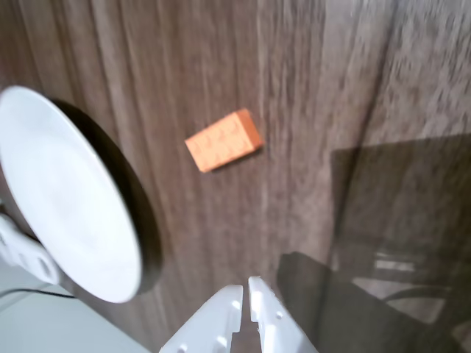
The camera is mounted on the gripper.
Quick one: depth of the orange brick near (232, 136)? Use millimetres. 111 mm
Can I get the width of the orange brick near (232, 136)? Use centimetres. 2 cm
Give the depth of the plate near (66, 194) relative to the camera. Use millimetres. 242 mm
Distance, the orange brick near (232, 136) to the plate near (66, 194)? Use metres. 0.20 m
